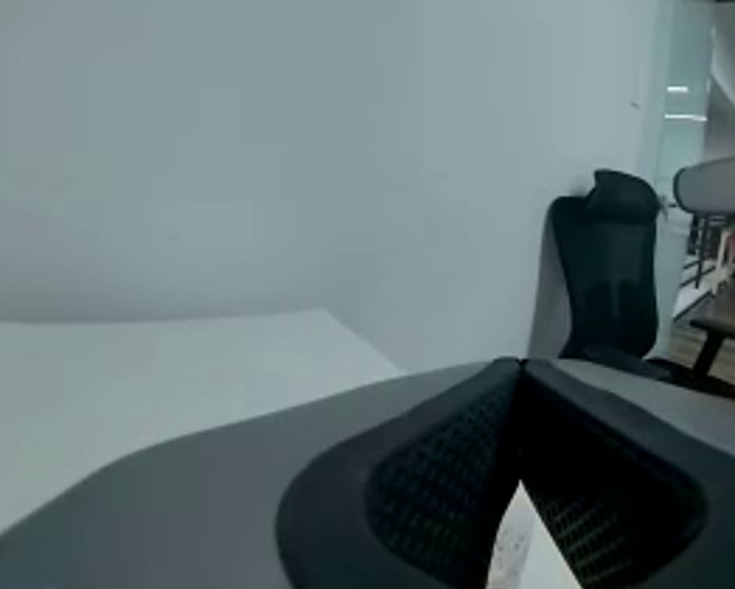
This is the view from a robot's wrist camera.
camera-to-surface at (579, 144) minus camera-to-surface at (248, 35)?
(A) 2320 millimeters
(B) 579 millimeters
(C) 920 millimeters
(D) 1461 millimeters
(B)

how far away is the surface at (587, 54) from the surface at (301, 253)
(A) 1069 millimeters
(B) 709 millimeters
(A)

Compute the depth of the surface at (556, 222) in camera coordinates.
(A) 1163 millimeters
(B) 1640 millimeters
(C) 2313 millimeters
(A)

Estimate how far from the lens the surface at (587, 54) is.
(A) 3228 millimeters
(B) 1844 millimeters
(C) 5650 millimeters
(D) 1054 millimeters
(D)

So how far away from us is the surface at (725, 51) in this picture?
(A) 376 millimeters
(B) 2116 millimeters
(C) 1190 millimeters
(D) 669 millimeters
(B)

